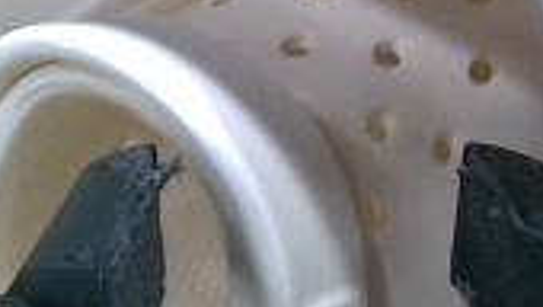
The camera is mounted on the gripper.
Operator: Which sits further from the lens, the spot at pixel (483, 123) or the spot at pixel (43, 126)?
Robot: The spot at pixel (483, 123)
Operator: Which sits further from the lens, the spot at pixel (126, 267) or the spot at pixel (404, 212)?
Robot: The spot at pixel (404, 212)
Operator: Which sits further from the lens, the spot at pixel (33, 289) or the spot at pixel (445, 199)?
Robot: The spot at pixel (445, 199)
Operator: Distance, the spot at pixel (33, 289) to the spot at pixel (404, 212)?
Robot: 10.0 cm
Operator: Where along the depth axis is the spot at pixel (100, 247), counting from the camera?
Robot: 7.7 cm
